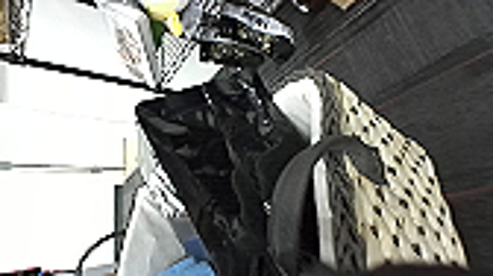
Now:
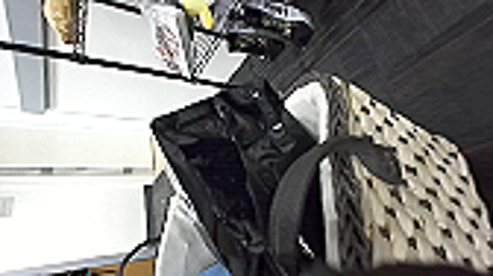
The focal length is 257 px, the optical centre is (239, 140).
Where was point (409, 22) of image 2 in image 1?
[396, 47]
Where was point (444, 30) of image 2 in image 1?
[432, 62]
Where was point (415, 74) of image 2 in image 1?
[398, 105]
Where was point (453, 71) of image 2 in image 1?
[438, 108]
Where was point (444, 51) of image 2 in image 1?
[431, 84]
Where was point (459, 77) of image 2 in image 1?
[444, 115]
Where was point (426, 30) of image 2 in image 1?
[414, 59]
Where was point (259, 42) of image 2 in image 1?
[236, 54]
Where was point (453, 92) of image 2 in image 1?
[437, 130]
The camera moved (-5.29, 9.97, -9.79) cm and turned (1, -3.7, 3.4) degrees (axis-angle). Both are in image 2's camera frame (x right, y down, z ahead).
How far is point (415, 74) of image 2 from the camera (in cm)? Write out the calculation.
In image 1: (398, 105)
Lens distortion: small
With the camera's turn undone = (398, 105) rotated by (-1, 3.7, -3.4) degrees = (419, 98)
Parallax in y = 98 - 74 = 24 px
Pixels from centre = 98 - 140 = -42 px
Depth = (focal length × move down - pixels from centre × move ahead) / parallax = (257 × 9.97 - (-42) × (-9.79)) / 24 = (2562.29 - 411.18) / 24 = 2151.11 / 24 = 89.6 cm
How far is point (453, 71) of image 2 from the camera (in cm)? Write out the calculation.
In image 1: (438, 108)
Lens distortion: small
With the camera's turn undone = (438, 108) rotated by (-1, 3.7, -3.4) degrees = (463, 98)
Parallax in y = 98 - 71 = 27 px
Pixels from centre = 98 - 140 = -42 px
Depth = (focal length × move down - pixels from centre × move ahead) / parallax = (257 × 9.97 - (-42) × (-9.79)) / 27 = (2562.29 - 411.18) / 27 = 2151.11 / 27 = 79.7 cm
